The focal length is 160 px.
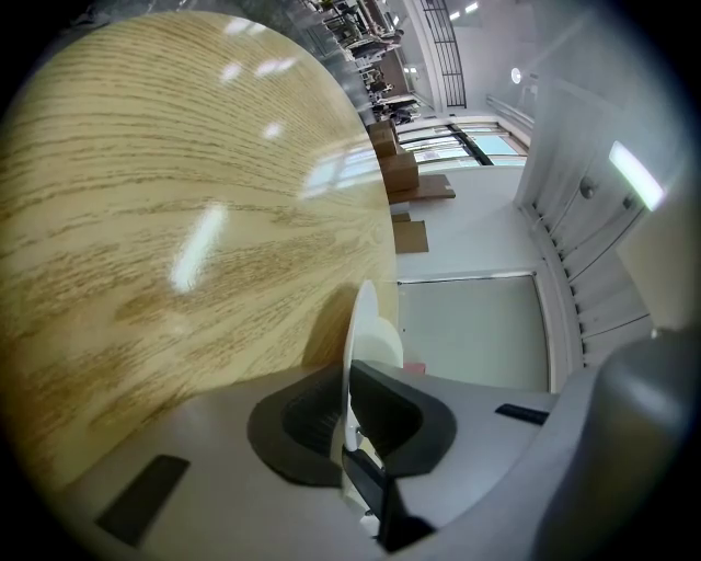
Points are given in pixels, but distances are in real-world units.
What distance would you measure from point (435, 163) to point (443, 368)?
4209mm

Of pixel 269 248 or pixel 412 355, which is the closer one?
pixel 269 248

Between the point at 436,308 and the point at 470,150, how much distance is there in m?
4.204

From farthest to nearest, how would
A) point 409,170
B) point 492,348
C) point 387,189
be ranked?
point 387,189 > point 409,170 > point 492,348

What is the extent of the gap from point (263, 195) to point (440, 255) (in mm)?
2439

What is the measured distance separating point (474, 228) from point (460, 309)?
3.957ft

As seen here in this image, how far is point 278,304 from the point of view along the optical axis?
74 millimetres

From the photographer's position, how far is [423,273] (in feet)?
6.965

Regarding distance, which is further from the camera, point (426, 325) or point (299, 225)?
point (426, 325)

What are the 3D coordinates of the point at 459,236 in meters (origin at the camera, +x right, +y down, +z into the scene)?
(1.595, -0.641, 2.072)

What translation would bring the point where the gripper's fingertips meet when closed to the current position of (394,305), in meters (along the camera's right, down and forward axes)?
(0.119, 0.012, 0.325)

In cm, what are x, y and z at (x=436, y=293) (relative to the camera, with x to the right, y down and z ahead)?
(119.5, 16.6, 208.0)

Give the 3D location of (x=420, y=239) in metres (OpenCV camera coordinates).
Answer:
(1.061, -0.610, 2.290)

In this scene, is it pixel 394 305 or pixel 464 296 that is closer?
pixel 394 305

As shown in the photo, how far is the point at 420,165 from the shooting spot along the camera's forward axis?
3320 millimetres

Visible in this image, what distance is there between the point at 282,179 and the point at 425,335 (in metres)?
2.266

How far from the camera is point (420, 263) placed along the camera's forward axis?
2182mm

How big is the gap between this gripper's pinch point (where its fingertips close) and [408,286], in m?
2.313

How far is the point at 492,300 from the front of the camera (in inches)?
68.50

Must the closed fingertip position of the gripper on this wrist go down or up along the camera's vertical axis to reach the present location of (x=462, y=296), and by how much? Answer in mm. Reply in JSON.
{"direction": "down", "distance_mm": 151}

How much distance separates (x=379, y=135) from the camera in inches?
86.88

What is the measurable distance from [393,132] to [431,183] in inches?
46.40

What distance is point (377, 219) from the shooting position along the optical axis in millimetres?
269

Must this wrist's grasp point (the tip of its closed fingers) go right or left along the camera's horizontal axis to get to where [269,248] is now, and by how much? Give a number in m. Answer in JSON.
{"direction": "left", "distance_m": 0.043}

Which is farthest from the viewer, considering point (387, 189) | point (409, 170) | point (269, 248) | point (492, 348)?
point (387, 189)

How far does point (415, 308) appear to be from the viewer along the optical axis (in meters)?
2.120

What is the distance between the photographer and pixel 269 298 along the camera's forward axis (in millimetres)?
69
